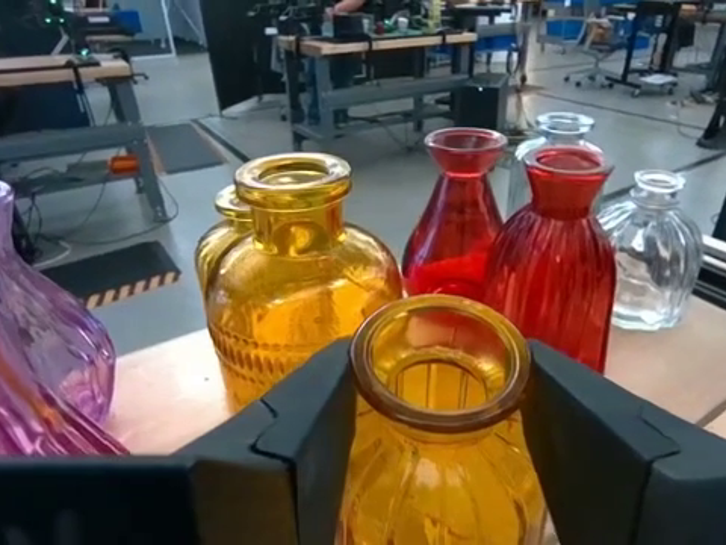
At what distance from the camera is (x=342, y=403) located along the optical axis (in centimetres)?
8.6

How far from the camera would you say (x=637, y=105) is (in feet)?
15.905

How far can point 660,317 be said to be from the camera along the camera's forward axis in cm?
26.5

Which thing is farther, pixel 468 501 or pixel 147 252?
pixel 147 252

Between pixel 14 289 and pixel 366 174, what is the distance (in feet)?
11.409

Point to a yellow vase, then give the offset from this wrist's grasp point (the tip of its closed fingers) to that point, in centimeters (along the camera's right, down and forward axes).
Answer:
(298,288), offset (-3.8, -1.5, 4.3)

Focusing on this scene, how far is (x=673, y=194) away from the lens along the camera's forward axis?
24.9cm

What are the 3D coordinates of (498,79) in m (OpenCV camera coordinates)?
(0.976, -1.387, 3.457)

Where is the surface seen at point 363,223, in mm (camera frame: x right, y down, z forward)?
(10, -289, 2898)

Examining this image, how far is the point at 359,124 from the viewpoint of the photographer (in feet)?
12.085

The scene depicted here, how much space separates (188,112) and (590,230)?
17.790 feet

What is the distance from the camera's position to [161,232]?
2.857 m

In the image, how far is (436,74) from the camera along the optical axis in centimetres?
366.1

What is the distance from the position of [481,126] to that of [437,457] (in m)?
3.621

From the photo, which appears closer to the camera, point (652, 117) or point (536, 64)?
point (652, 117)

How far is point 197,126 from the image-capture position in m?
4.756

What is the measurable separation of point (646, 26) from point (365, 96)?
3864mm

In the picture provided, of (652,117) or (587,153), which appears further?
(652,117)
